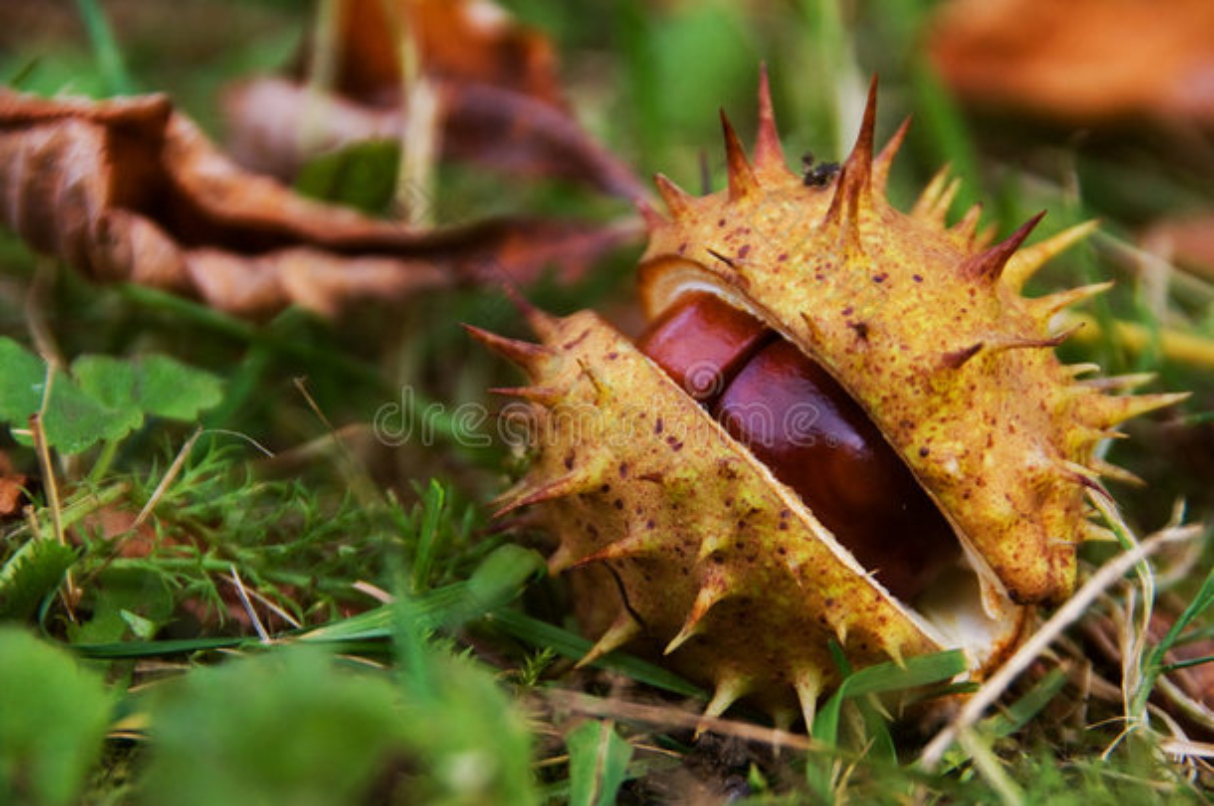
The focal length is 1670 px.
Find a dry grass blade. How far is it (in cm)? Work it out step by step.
Pixel: (1045, 639)
Edges: (920, 759), (1191, 528)
Apparent span = sqrt((1191 - 920)**2 + (759 - 528)**2) = 356 px
Physical span ~ 3.1 cm
Distance = focal length * physical span / apparent span = 1670 * 3.1 / 356 = 14.5 cm
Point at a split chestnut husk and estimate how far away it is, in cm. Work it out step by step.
Pixel: (812, 436)
Edges: (502, 502), (1171, 395)
Apparent span = sqrt((1171 - 502)**2 + (502 - 395)**2) = 678 px
Physical span ~ 6.2 cm
Distance = focal length * physical span / apparent span = 1670 * 6.2 / 678 = 15.3 cm
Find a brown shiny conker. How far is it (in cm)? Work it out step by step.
Pixel: (805, 434)
Edges: (673, 307), (944, 566)
Apparent span = sqrt((944 - 673)**2 + (566 - 307)**2) = 375 px
Physical span ~ 3.5 cm
Distance = focal length * physical span / apparent span = 1670 * 3.5 / 375 = 15.6 cm
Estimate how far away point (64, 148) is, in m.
0.192
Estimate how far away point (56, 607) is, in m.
0.155
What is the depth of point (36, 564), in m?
0.150
